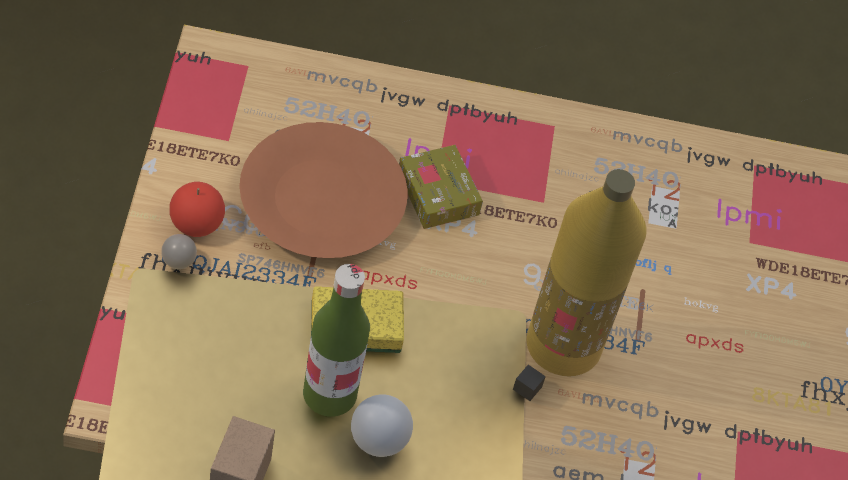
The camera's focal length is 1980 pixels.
| the surface at <122, 199>/the ball located at <179, 251> closer to camera | The ball located at <179, 251>. |
| the surface at <639, 23> z-depth | 3.50 m. |
| range to the bottle located at <338, 346> | 2.05 m. |
| camera-to-surface at <336, 234> distance | 2.30 m. |
| camera depth of the surface at <437, 173> | 2.33 m. |
| the bottle located at <338, 346>–the ball located at <179, 251> distance | 0.27 m. |
| the surface at <498, 309> depth (from camera) | 2.27 m. |
| measured distance the surface at <437, 173> to the surface at <377, 244> | 0.12 m. |
